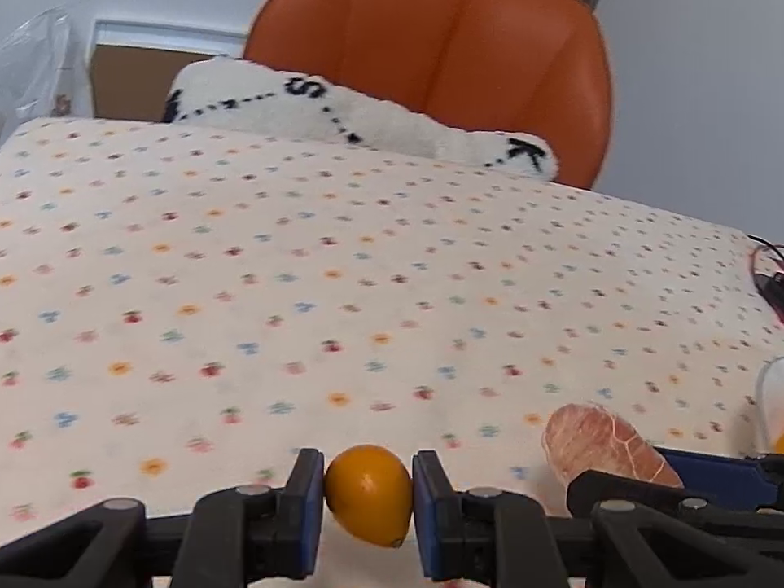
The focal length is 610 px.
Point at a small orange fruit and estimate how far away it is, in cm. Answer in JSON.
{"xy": [370, 493], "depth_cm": 14.3}
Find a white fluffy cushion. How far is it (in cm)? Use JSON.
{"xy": [362, 119], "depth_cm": 68.5}
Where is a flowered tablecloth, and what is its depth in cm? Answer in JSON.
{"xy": [216, 306], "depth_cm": 27.0}
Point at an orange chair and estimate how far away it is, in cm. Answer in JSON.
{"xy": [444, 37], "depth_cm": 74.8}
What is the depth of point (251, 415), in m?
0.227
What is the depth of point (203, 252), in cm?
29.8
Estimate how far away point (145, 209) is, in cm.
31.7
